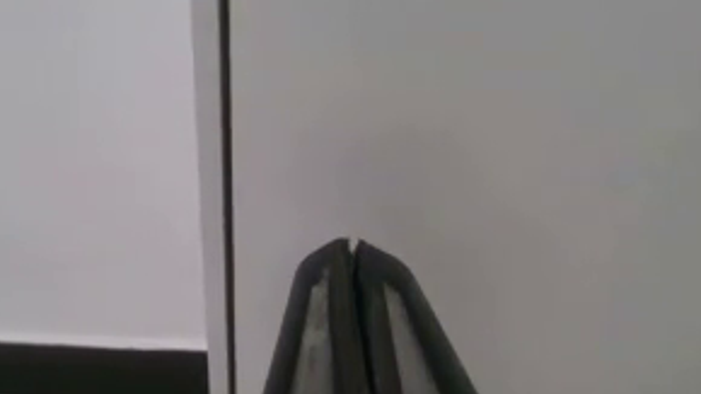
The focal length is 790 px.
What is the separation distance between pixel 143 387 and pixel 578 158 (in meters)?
0.495

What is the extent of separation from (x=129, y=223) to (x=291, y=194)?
1.105ft

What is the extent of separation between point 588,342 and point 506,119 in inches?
4.65

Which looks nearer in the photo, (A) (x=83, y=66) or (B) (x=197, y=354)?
(A) (x=83, y=66)

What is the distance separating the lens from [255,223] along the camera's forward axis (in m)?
0.285

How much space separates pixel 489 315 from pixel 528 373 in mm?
42

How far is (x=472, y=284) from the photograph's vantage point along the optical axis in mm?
311

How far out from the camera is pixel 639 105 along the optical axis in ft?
0.892

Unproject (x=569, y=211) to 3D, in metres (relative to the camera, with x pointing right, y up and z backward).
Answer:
(0.078, -0.006, -0.294)

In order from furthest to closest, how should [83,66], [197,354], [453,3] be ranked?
[197,354] → [83,66] → [453,3]

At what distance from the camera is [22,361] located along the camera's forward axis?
0.643 metres

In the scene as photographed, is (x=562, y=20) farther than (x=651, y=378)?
No

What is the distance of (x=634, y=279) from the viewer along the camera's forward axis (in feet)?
1.037

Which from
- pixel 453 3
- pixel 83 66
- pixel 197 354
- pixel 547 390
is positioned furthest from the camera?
pixel 197 354

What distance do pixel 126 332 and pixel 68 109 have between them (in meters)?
0.203

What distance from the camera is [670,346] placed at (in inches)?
13.38

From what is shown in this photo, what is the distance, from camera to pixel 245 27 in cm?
24.4

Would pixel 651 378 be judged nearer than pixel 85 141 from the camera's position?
Yes

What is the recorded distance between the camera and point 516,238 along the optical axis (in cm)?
29.9

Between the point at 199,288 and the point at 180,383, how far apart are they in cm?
10.1

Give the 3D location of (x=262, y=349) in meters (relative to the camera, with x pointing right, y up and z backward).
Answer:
(-0.037, -0.063, -0.320)

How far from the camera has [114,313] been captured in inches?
24.81

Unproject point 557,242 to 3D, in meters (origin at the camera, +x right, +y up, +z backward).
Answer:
(0.076, -0.018, -0.302)
